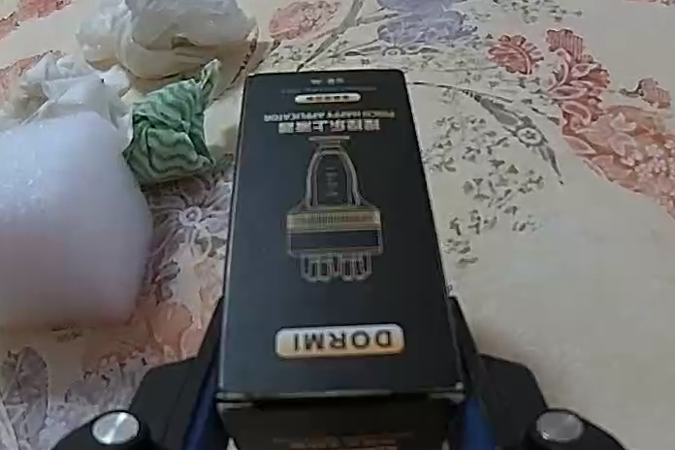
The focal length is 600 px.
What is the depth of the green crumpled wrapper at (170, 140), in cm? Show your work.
Physical span ≈ 4.4 cm
Opposite edges: (170, 182), (172, 81)
Apparent span = √((172 − 170)² + (182 − 81)²) = 101 px
Depth = focal length × physical span ÷ apparent span = 600 × 4.4 ÷ 101 = 26.1 cm
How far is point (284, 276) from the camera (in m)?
0.102
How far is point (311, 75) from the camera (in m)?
0.142
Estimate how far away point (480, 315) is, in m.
0.179
